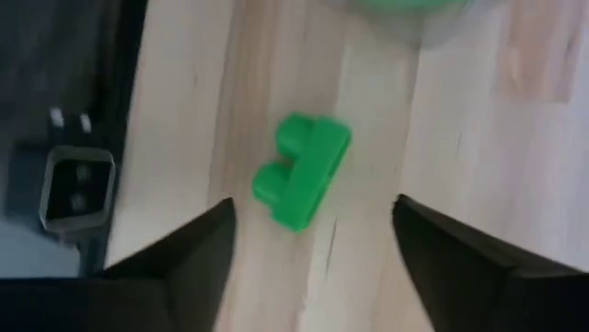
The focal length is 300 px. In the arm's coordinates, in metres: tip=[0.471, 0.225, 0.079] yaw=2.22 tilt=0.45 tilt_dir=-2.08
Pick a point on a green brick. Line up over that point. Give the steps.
Green brick: pixel (301, 171)
Spot straight below the gripper: (334, 199)
Offset right in the picture ~ -0.017 m
Offset up in the picture ~ 0.017 m
Picture right, in the arm's axes = (cos(yaw), sin(yaw)) = (cos(2.22), sin(2.22)) = (-0.605, 0.797)
Picture up, in the arm's axes = (-sin(yaw), cos(yaw)) = (-0.797, -0.605)
Move = offset right * picture right + offset up * picture up = -0.017 * (-0.605, 0.797) + 0.017 * (-0.797, -0.605) = (-0.003, -0.024) m
Goal = tip + move = (0.471, 0.225) + (-0.003, -0.024) = (0.468, 0.201) m
Length of the move = sqrt((-0.003)**2 + (-0.024)**2) = 0.024 m
Lined up before moving (within 0.02 m)? 0.024 >= 0.02, so no
